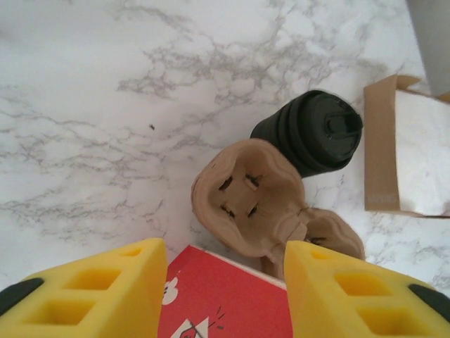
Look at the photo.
[request] Is the lid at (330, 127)'s pixel column index in the image higher than the brown pulp cup carrier's?
[reply] yes
[request] If the image were rotated 90 degrees counterclockwise, would the lid be above or below the brown pulp cup carrier?
[reply] above
[request] In standard image coordinates, where y grows downward, which of the brown pulp cup carrier or the lid has the smaller y value?
[reply] the lid
